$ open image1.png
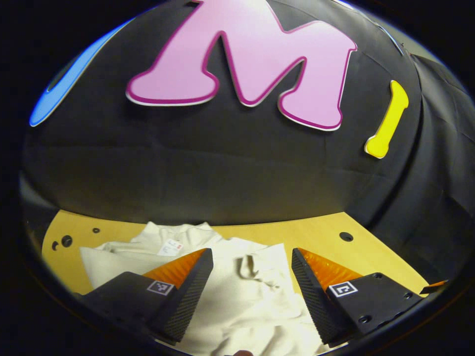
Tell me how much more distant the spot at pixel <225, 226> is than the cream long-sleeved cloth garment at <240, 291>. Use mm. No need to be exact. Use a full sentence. How much farther the spot at pixel <225, 226> is than the cream long-sleeved cloth garment at <240, 291> from the camera: 188mm.
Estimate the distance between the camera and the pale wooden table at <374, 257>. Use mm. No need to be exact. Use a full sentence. In this image, the depth of the pale wooden table at <374, 257> is roughly 275mm.
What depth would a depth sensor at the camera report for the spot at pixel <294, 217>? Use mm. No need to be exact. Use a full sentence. Relative to the camera, the spot at pixel <294, 217> sits at a depth of 428mm.
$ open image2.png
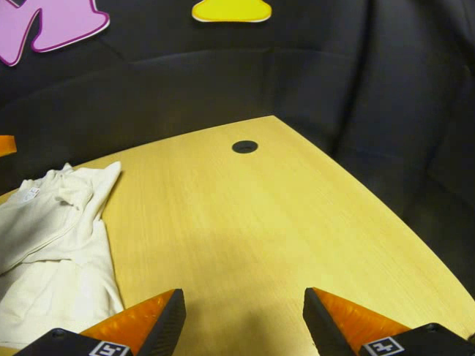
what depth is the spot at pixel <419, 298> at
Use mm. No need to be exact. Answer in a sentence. The distance from the camera to the spot at pixel <419, 298> comes out to 176mm.
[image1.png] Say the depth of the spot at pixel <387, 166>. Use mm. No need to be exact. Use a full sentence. Relative to the camera, the spot at pixel <387, 166> sits at a depth of 361mm.
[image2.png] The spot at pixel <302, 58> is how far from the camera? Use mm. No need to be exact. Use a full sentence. Along the camera's viewing axis, the spot at pixel <302, 58> is 495mm out.
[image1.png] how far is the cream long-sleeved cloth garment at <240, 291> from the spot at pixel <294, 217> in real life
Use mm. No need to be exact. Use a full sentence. The distance of the spot at pixel <294, 217> from the cream long-sleeved cloth garment at <240, 291> is about 287mm.
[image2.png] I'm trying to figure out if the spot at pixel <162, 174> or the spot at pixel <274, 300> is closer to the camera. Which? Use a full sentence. Checking the spot at pixel <162, 174> against the spot at pixel <274, 300>, the one with less depth is the spot at pixel <274, 300>.
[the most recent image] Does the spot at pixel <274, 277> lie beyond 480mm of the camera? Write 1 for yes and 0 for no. 0
